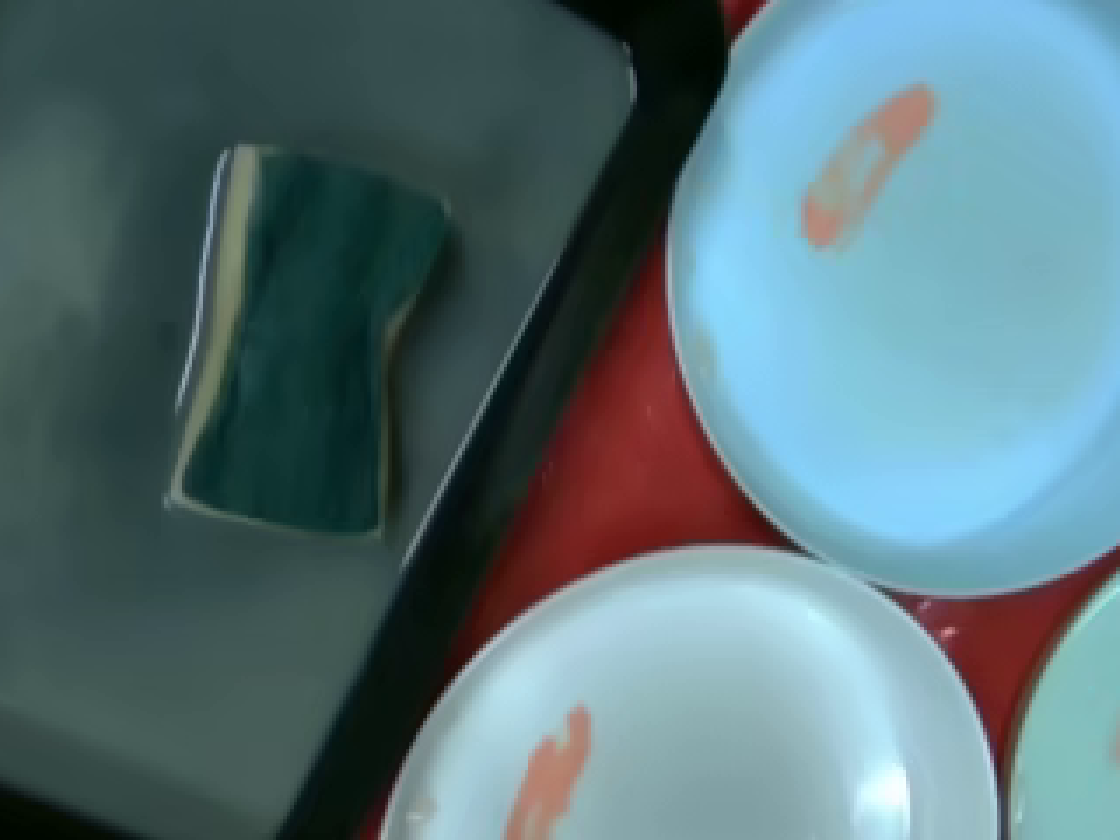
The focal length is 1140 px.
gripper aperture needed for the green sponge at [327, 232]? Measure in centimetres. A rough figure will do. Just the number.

5

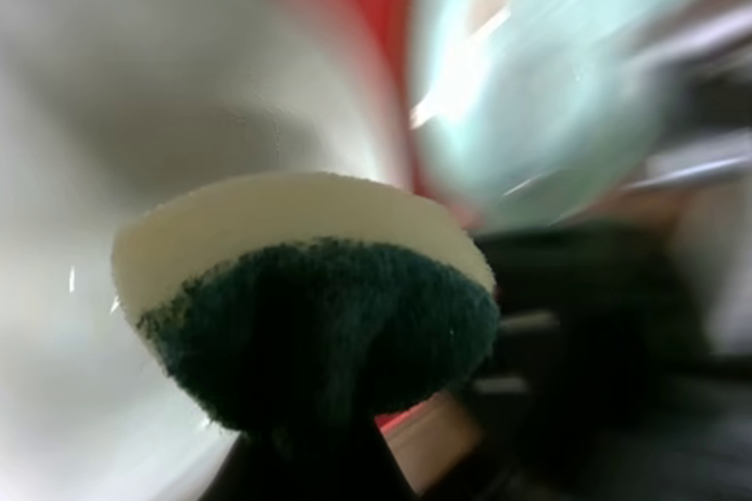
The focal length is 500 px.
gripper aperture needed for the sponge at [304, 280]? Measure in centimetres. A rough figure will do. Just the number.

5

